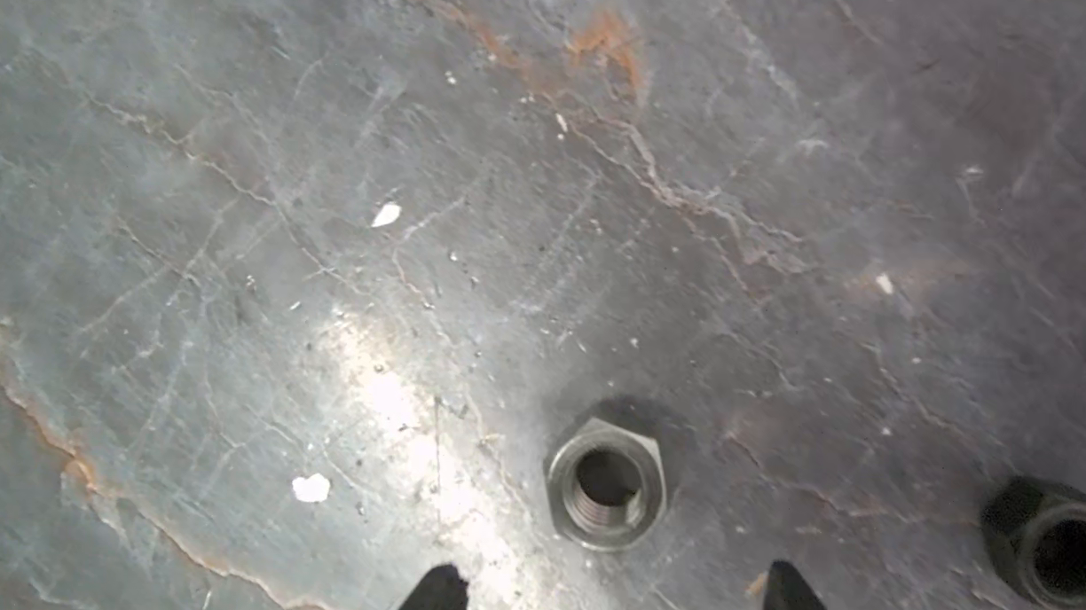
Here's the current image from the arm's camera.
**Question:** Sweeping a vertical line from the image's left edge toward its right, would it reach the black nut @ column 1050, row 533 before the silver nut @ column 607, row 488?
[A] yes
[B] no
**Answer:** B

**Question:** To pass between the black nut @ column 1050, row 533 and the silver nut @ column 607, row 488 without going around either, which side of the silver nut @ column 607, row 488 should the fingers skim past, left or right?
[A] right
[B] left
**Answer:** A

